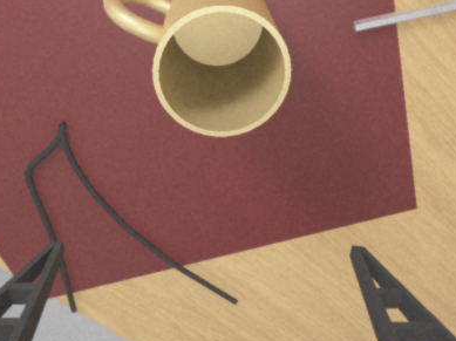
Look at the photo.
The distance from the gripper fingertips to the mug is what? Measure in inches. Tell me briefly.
Distance from the fingertips to the mug: 9.0in.
